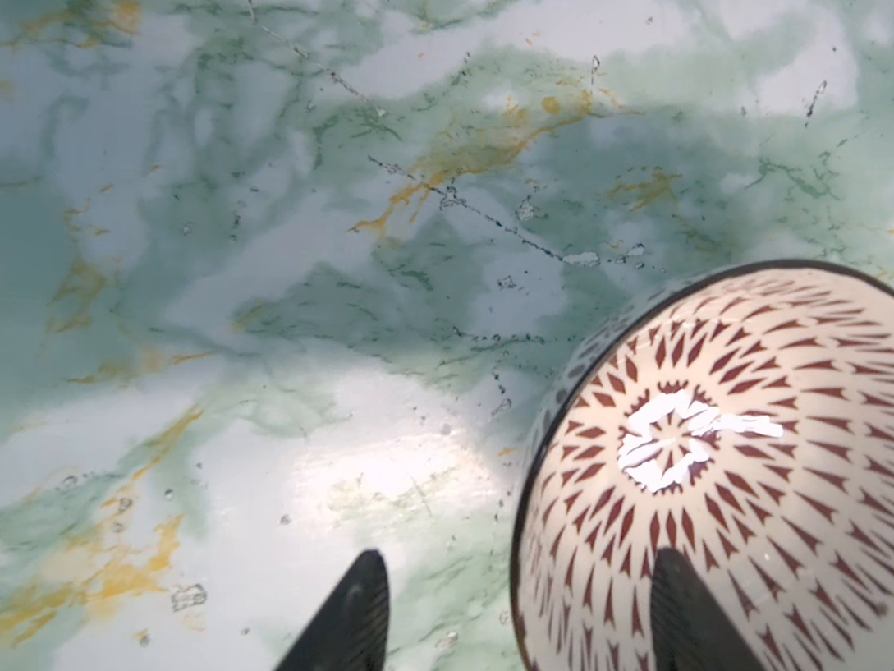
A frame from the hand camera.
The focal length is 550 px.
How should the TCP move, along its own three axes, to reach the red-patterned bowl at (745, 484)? 71 mm right, 43 mm down and 59 mm forward
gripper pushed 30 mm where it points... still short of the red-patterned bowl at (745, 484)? yes
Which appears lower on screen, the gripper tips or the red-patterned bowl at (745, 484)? the gripper tips
